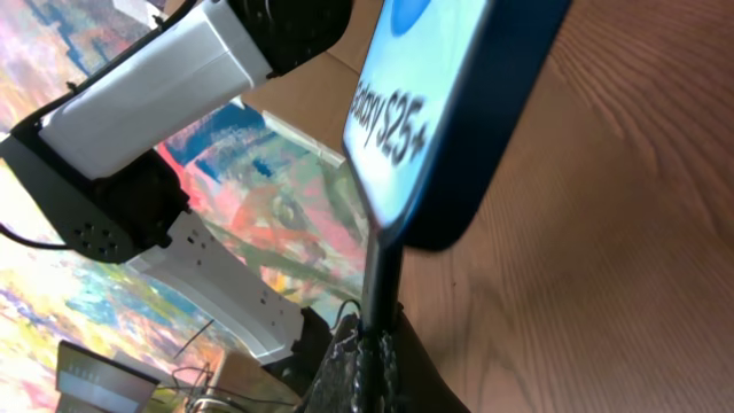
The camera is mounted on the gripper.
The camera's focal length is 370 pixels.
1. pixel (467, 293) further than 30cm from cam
Yes
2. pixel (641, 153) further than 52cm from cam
No
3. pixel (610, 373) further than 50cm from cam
No
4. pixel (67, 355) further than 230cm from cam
No
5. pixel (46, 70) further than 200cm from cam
No
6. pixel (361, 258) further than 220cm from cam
No
